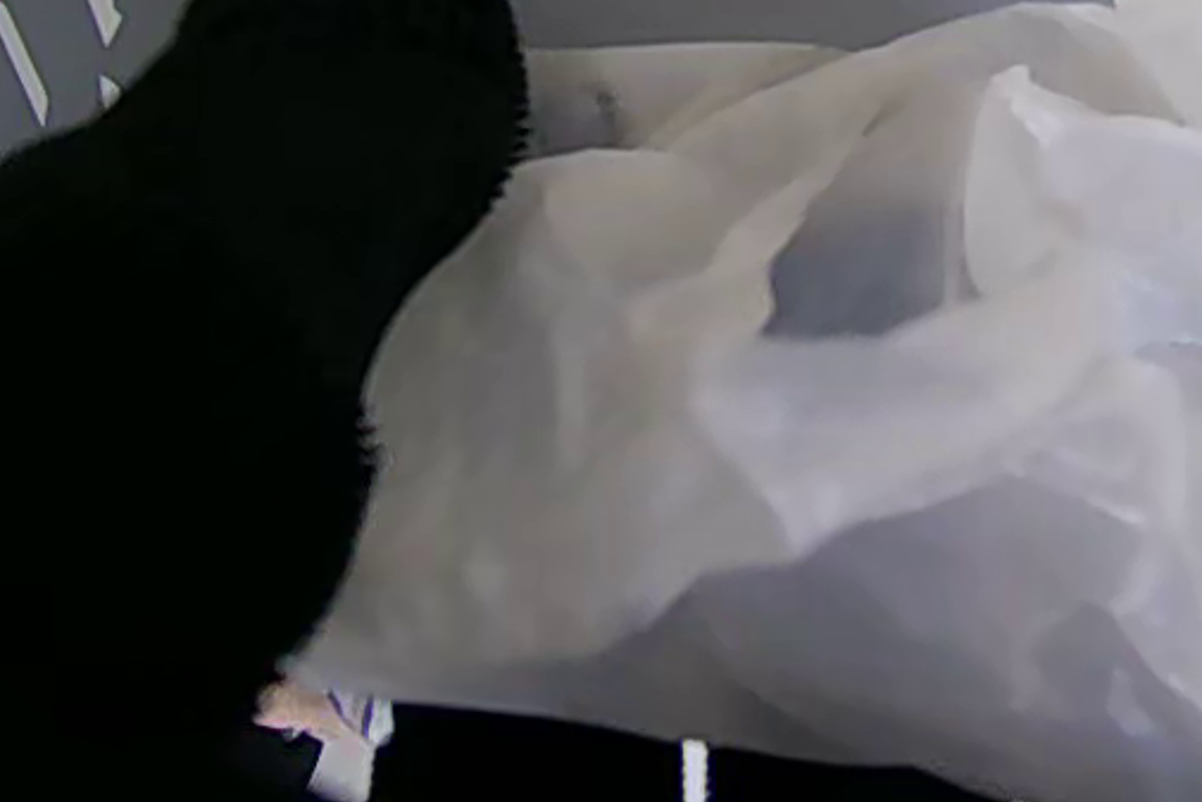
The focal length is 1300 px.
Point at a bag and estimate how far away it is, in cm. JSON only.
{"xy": [1019, 386], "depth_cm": 8.1}
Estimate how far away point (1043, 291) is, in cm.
8.3
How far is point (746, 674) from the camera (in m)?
0.083
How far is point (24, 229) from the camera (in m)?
0.062
